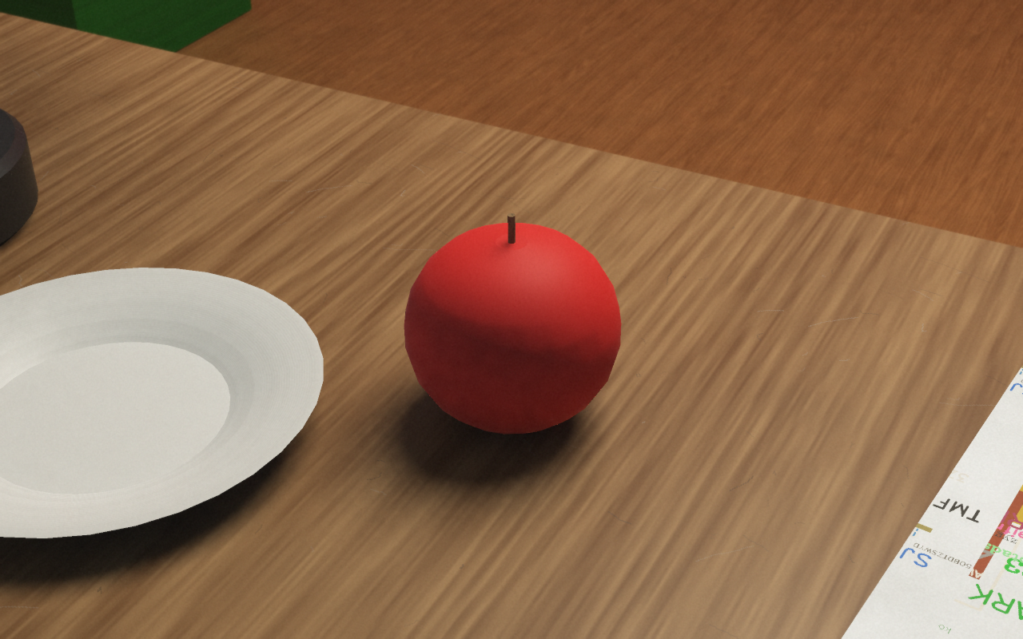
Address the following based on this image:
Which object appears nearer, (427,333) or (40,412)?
(427,333)

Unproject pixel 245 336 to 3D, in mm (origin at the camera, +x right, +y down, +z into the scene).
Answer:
(-99, 6, 536)

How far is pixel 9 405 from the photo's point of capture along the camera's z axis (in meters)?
0.513

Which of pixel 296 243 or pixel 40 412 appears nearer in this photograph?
pixel 40 412

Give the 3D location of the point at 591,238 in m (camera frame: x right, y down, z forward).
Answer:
(0.034, -0.035, 0.614)

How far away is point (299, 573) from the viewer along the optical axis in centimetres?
44.7

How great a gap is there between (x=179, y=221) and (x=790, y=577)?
321mm

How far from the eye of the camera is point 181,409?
0.510m

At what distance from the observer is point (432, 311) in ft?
1.547

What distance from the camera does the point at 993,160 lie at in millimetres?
2318

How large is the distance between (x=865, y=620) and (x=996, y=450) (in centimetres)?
9.7

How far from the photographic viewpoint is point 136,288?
55.9 centimetres

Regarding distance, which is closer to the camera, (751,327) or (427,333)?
(427,333)

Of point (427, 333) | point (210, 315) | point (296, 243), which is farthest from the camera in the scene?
point (296, 243)

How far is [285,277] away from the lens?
0.590 metres

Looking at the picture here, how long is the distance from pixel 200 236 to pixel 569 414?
0.214m

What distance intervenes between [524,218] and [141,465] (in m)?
0.215

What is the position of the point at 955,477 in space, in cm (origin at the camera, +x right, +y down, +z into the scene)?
(14.4, 5.1, 46.8)

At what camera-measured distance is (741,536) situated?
0.459 m

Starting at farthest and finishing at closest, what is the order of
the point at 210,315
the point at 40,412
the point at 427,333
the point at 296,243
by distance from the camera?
1. the point at 296,243
2. the point at 210,315
3. the point at 40,412
4. the point at 427,333

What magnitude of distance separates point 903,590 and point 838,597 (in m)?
0.020

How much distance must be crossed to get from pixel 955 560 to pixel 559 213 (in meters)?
0.256

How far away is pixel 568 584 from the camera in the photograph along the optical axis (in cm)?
44.2
